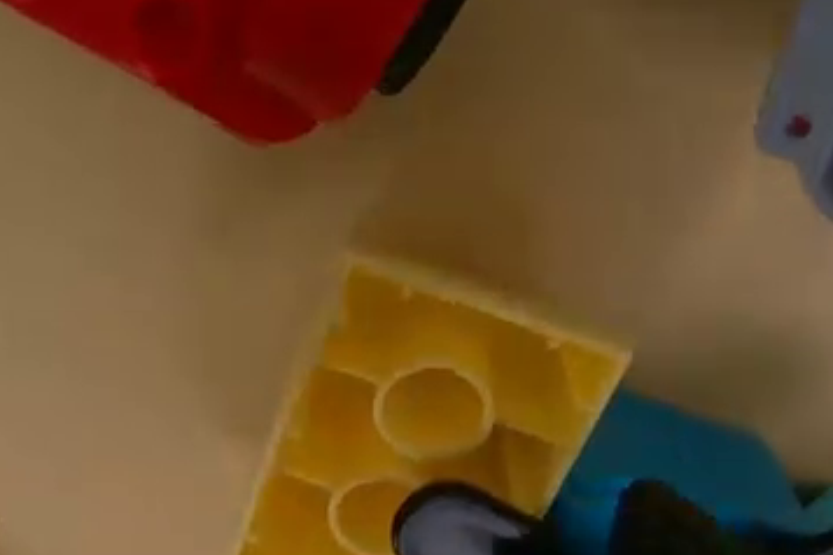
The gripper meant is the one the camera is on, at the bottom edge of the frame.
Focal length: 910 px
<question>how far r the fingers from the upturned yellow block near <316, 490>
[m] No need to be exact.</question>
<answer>Around 0.02 m.</answer>
